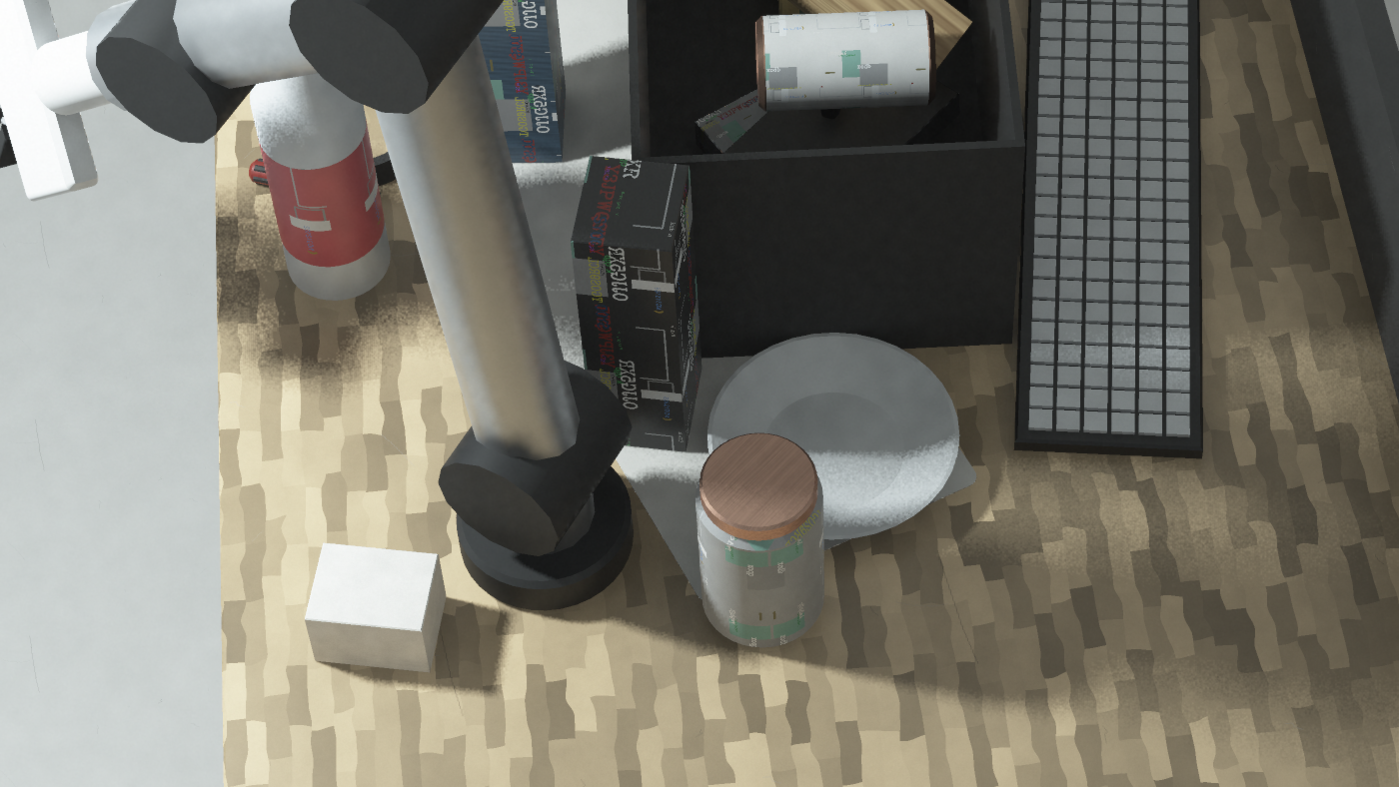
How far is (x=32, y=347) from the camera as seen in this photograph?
3.37 meters

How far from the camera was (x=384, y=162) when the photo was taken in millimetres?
2454

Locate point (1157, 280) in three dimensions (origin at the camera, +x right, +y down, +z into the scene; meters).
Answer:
(0.328, -0.081, 2.375)

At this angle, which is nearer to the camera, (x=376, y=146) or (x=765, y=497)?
(x=765, y=497)

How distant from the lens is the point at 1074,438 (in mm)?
2301

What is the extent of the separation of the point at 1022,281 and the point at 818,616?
1.019 ft

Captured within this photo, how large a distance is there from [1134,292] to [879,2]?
27.6 cm

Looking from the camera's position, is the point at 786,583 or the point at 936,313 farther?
the point at 936,313

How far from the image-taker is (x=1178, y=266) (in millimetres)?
2381

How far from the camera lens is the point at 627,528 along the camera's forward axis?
2250mm

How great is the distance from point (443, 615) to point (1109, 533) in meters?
0.46

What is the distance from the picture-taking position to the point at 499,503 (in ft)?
7.12

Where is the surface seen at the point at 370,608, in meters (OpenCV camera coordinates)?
(-0.218, 0.142, 2.194)

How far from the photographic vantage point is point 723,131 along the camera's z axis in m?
2.45

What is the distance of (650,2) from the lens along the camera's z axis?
256.5 centimetres

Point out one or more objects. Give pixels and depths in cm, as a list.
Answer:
- jar (760, 539): 211.9 cm
- keyboard (1111, 231): 240.6 cm

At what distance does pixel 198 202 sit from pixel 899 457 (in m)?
1.36

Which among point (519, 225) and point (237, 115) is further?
point (237, 115)
